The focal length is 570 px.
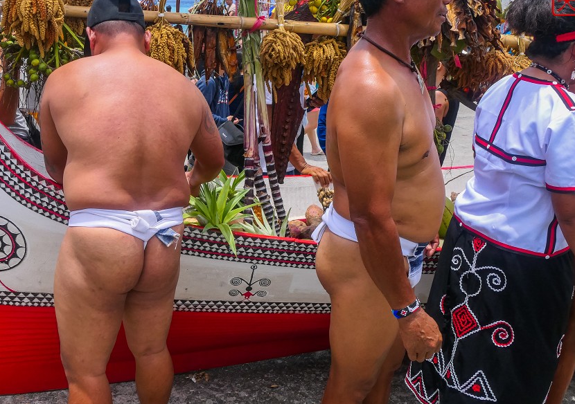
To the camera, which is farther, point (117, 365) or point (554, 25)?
point (117, 365)

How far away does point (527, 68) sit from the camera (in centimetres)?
230

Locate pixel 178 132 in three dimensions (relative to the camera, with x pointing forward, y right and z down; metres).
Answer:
(2.27, -0.44, -0.28)

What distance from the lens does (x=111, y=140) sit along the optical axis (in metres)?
2.10

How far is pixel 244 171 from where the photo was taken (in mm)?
3295

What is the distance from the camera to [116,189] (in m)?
2.13

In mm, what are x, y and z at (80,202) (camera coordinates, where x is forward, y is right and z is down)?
(2136, -794, 1)

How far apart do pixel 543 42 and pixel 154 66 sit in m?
1.53

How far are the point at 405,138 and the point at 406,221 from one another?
1.08ft

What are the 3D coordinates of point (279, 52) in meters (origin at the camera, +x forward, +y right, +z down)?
(2.93, -0.04, -0.77)

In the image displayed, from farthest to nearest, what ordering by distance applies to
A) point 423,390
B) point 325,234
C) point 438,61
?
point 438,61 → point 423,390 → point 325,234

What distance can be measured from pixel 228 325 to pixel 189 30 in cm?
160

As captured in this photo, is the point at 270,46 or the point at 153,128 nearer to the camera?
the point at 153,128

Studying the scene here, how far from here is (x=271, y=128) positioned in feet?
12.2

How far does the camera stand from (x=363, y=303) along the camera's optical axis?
202 cm

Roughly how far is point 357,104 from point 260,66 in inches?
60.9

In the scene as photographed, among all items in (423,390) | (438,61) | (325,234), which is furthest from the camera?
(438,61)

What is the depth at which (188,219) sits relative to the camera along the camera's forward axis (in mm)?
2860

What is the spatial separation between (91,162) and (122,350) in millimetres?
1279

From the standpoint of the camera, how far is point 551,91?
2139 millimetres

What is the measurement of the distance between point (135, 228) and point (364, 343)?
0.96m

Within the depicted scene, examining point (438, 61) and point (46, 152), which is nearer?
point (46, 152)

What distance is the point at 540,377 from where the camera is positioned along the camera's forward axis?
7.68 ft
